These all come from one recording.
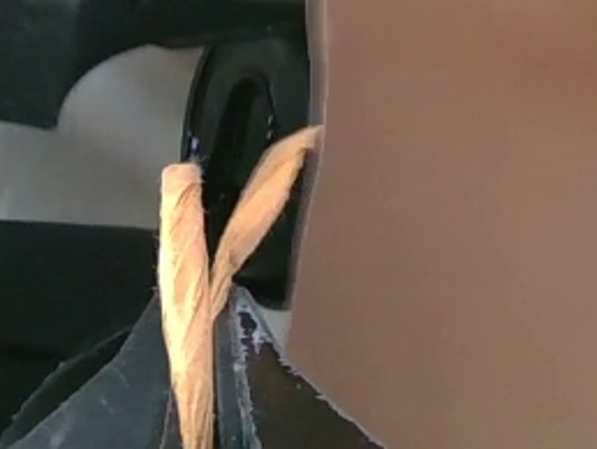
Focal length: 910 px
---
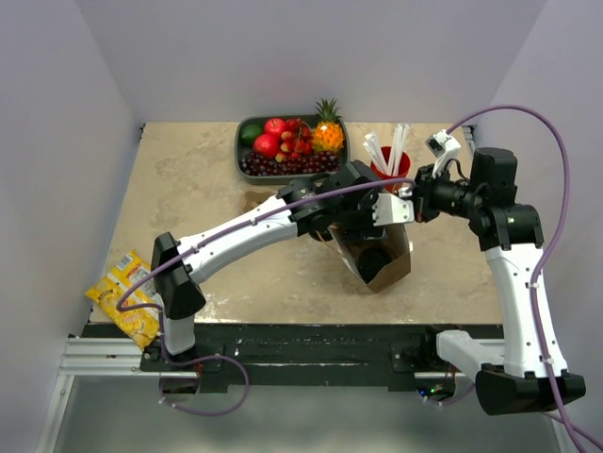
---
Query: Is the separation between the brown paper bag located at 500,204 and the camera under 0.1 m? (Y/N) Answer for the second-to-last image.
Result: N.
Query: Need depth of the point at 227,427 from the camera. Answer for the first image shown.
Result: The camera is 0.089 m from the point at 227,427.
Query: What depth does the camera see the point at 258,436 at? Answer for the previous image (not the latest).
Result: I'd say 0.085 m.
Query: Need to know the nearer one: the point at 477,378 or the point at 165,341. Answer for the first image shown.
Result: The point at 165,341 is closest.
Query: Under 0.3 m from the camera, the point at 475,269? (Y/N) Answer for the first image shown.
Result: Y.
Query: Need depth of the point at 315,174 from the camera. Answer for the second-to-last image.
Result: Estimated at 0.157 m.
